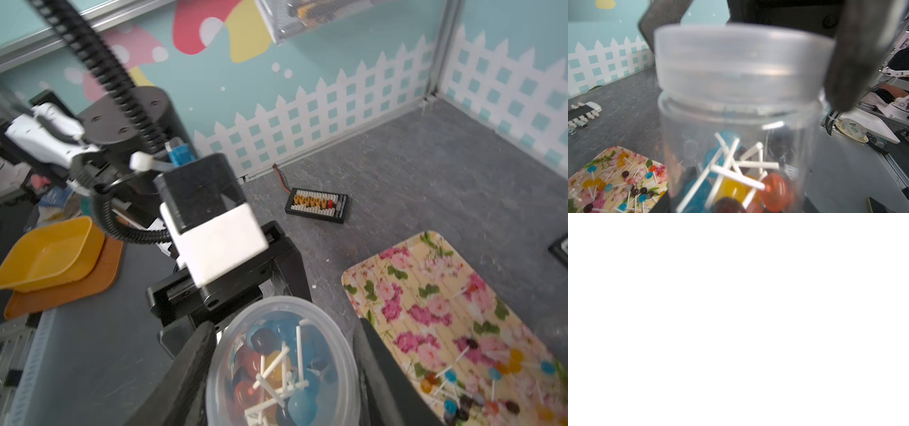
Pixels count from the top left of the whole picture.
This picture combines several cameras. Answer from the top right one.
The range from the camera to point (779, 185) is 0.065 m.
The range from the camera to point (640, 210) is 0.291 m.
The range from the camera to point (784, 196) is 0.064 m.
